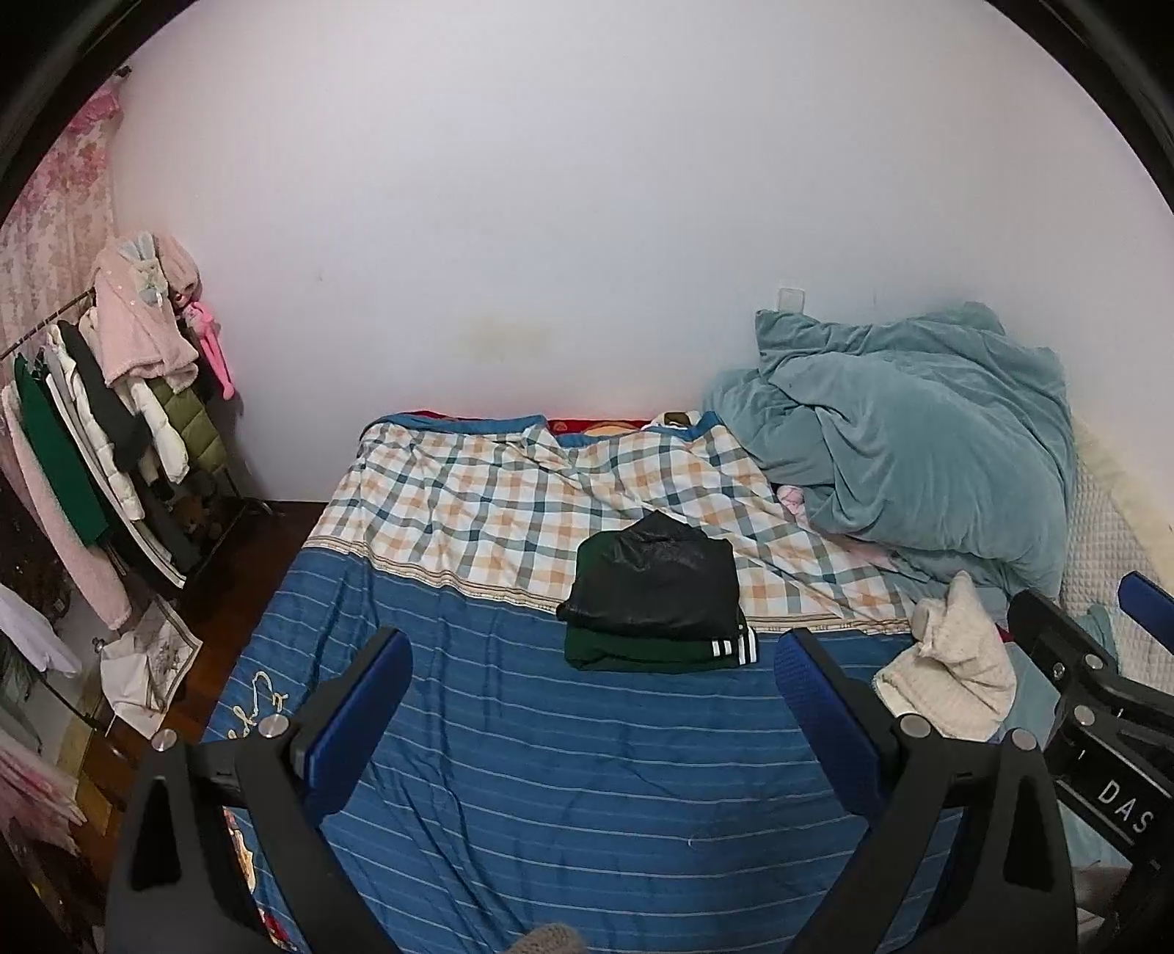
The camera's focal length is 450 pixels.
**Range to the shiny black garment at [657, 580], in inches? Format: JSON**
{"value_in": 27.9}

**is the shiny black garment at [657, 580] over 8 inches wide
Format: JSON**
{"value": true}

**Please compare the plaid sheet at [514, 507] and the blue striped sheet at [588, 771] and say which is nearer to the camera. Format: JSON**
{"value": "blue striped sheet"}

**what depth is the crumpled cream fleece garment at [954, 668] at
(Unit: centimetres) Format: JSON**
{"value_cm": 55.2}

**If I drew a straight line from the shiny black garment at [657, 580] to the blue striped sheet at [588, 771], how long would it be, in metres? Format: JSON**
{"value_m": 0.317}

